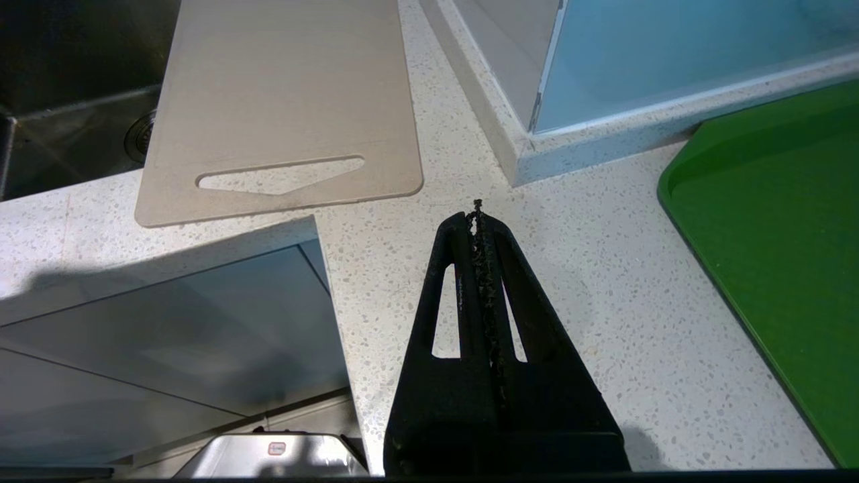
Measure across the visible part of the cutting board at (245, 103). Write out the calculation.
True size ≈ 23.7 cm
Opposite edges: (156, 114), (408, 84)
Apparent size = √((408 − 156)² + (114 − 84)²) = 254 px
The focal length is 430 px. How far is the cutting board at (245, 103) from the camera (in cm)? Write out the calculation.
Distance from the camera = focal length × true size / apparent size = 430 × 23.7 / 254 = 40.1 cm
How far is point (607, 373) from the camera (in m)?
0.281
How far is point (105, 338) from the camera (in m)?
0.437
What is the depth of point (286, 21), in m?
0.451
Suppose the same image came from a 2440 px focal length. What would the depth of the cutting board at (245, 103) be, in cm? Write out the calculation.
Distance from the camera = focal length × true size / apparent size = 2440 × 23.7 / 254 = 227.7 cm
